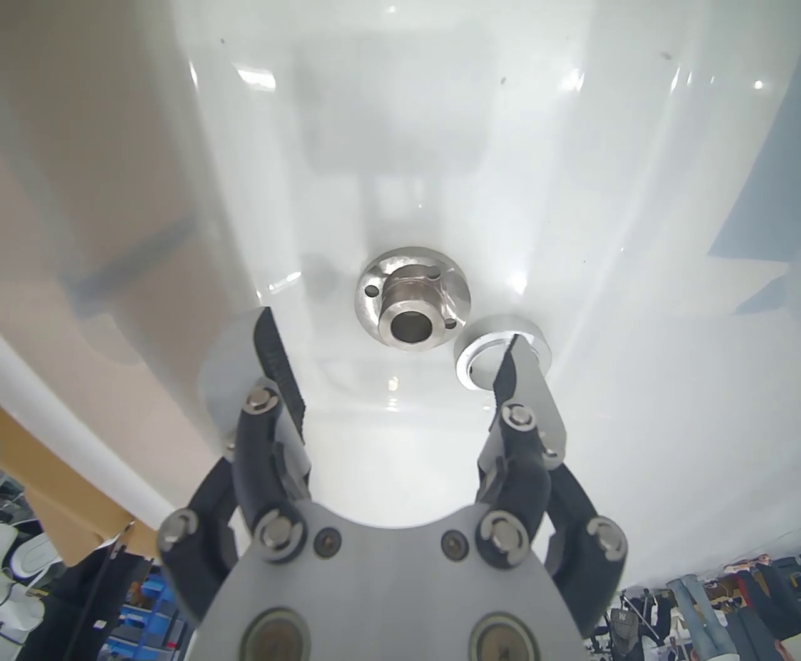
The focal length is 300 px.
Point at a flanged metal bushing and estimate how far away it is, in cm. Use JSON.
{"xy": [413, 295], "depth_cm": 12.8}
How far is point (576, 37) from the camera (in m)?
0.087
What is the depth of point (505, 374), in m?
0.114
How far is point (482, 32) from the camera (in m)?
0.089
